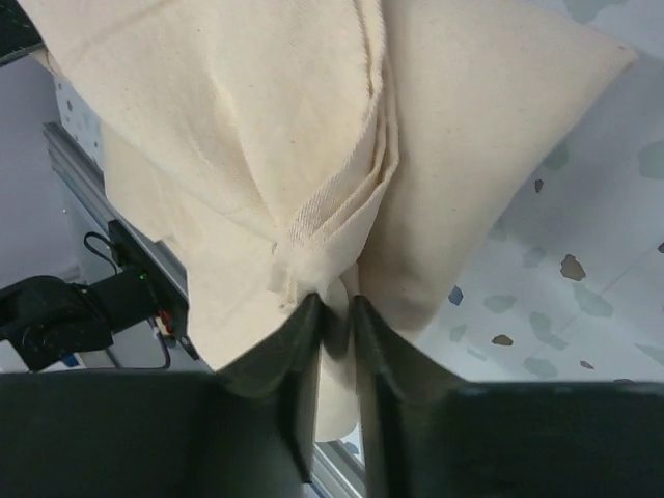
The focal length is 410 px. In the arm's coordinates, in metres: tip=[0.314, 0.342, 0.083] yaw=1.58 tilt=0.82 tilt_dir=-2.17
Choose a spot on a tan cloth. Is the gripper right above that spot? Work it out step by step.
Tan cloth: at (264, 119)
Where the gripper would land: (375, 281)
Error right in the picture ≈ -0.051 m
Error up in the picture ≈ 0.059 m
Picture right, in the arm's axes = (cos(yaw), sin(yaw)) = (cos(1.58), sin(1.58)) = (-0.009, 1.000)
Picture up, in the arm's axes = (-sin(yaw), cos(yaw)) = (-1.000, -0.009)
Move = error right × picture right + error up × picture up = -0.051 × (-0.009, 1.000) + 0.059 × (-1.000, -0.009) = (-0.059, -0.052) m
Goal = tip + move = (0.314, 0.342) + (-0.059, -0.052) = (0.255, 0.290) m
Length of the move = √((-0.059)² + (-0.052)²) = 0.079 m
Lined up (within 0.02 m)? 0.079 ≥ 0.02, so no
